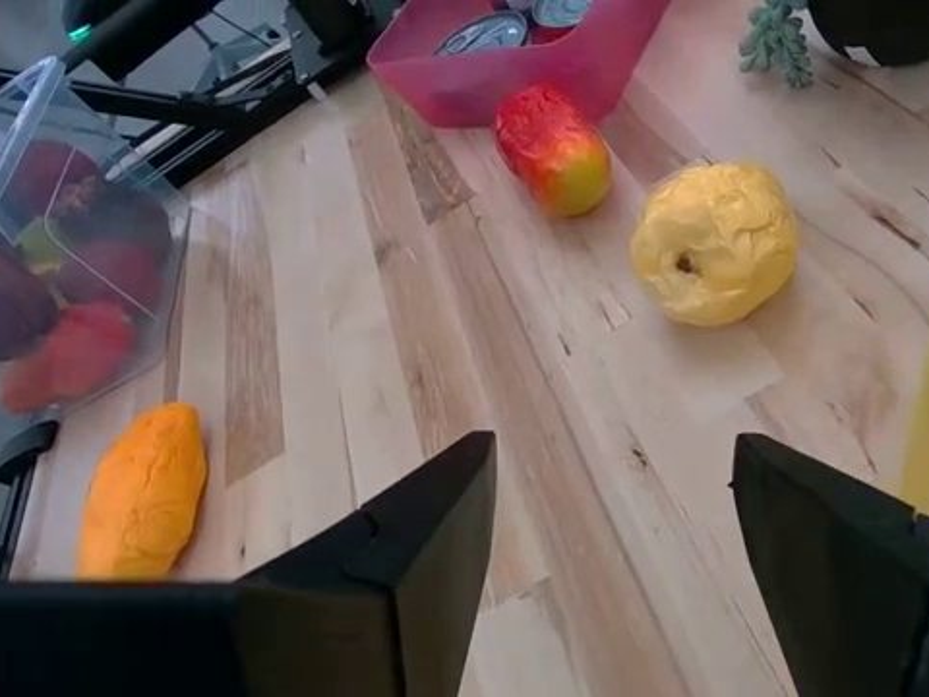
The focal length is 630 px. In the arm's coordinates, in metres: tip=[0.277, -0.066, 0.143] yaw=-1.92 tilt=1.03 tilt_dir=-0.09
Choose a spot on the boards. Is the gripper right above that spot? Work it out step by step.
Boards: at (614, 523)
Where the gripper would land: (758, 634)
Offset right in the picture ≈ -0.053 m
Offset up in the picture ≈ 0.049 m
Picture right, in the arm's axes = (cos(yaw), sin(yaw)) = (cos(-1.92), sin(-1.92)) = (-0.342, -0.940)
Picture up, in the arm's axes = (-sin(yaw), cos(yaw)) = (0.940, -0.342)
Move = offset right × picture right + offset up × picture up = -0.053 × (-0.342, -0.940) + 0.049 × (0.940, -0.342) = (0.064, 0.033) m
Goal = tip + move = (0.277, -0.066) + (0.064, 0.033) = (0.341, -0.033) m
Distance to move = √(0.064² + 0.033²) = 0.072 m
Lined up (within 0.02 m)? 0.072 ≥ 0.02, so no
